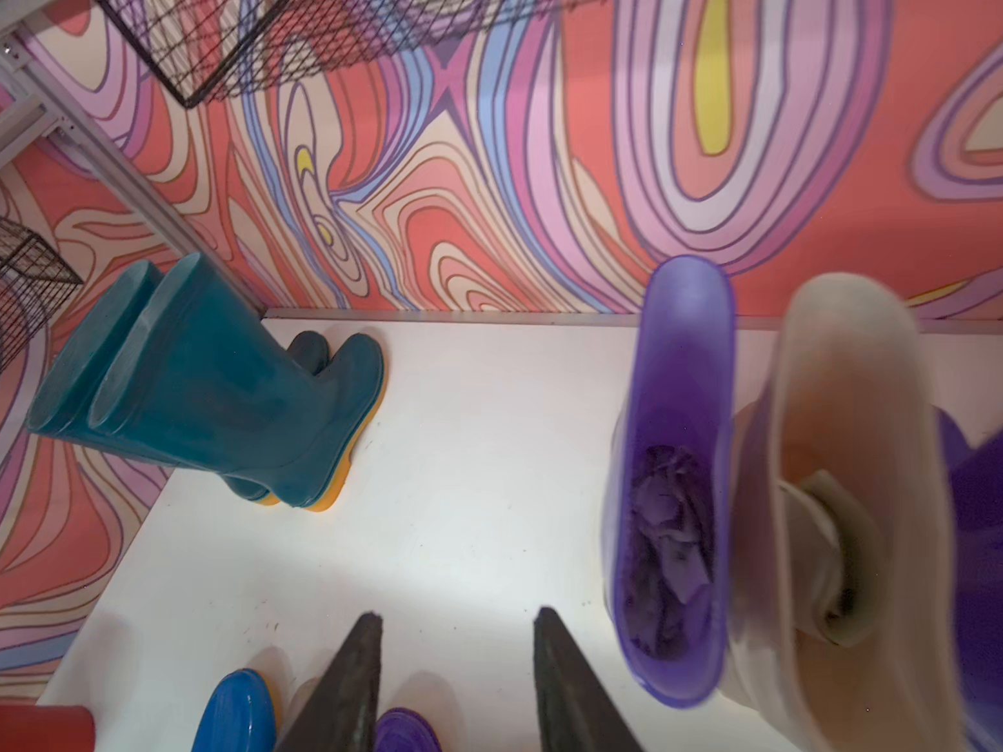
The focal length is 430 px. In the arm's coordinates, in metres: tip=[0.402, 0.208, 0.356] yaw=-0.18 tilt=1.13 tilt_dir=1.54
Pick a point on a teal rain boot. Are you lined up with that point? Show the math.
Teal rain boot: pixel (208, 396)
Going straight down, the gripper lands at: (590, 710)
Offset right in the picture ≈ -0.286 m
Offset up in the picture ≈ 0.213 m
Picture right, in the arm's axes = (cos(yaw), sin(yaw)) = (cos(-0.18), sin(-0.18)) = (0.984, -0.179)
Picture up, in the arm's axes = (-sin(yaw), cos(yaw)) = (0.179, 0.984)
Move = offset right · picture right + offset up · picture up = -0.286 · (0.984, -0.179) + 0.213 · (0.179, 0.984) = (-0.243, 0.261) m
New position = tip + move = (0.402, 0.208) + (-0.243, 0.261) = (0.159, 0.469) m
Length of the move = √((-0.243)² + 0.261²) = 0.357 m
Lined up (within 0.02 m)? 0.357 ≥ 0.02, so no
